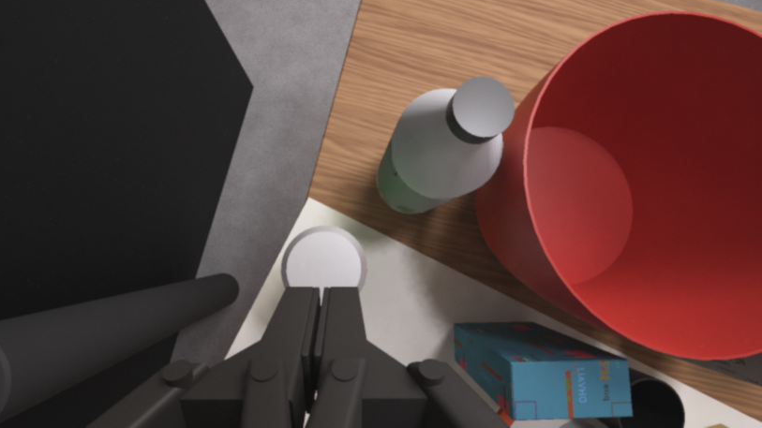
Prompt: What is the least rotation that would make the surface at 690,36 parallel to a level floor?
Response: 88°

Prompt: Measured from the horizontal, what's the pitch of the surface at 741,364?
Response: 89°

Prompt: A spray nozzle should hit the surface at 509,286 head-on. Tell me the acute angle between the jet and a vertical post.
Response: 0°

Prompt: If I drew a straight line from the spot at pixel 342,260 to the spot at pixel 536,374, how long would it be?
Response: 5.6 inches

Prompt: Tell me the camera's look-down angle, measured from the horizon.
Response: 83°

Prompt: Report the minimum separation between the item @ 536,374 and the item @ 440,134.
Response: 4.3 inches

